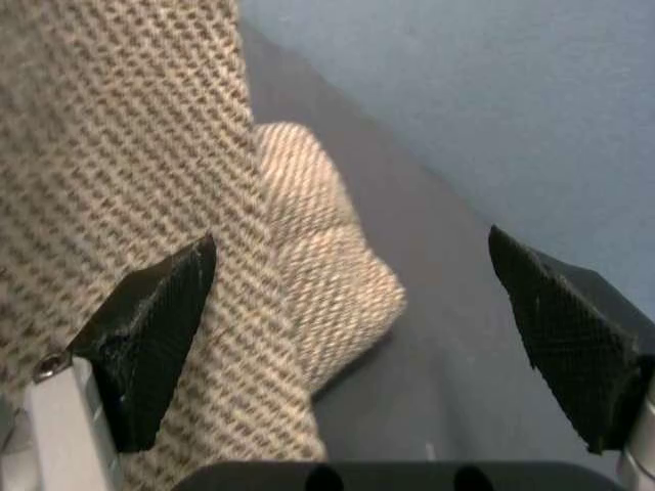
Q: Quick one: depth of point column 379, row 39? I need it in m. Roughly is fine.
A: ~0.33 meters
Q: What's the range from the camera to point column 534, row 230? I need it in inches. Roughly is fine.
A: ~12 inches
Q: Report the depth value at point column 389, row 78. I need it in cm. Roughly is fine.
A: ~34 centimeters
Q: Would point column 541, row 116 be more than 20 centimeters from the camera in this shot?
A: Yes
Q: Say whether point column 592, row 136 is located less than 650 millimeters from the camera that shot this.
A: Yes
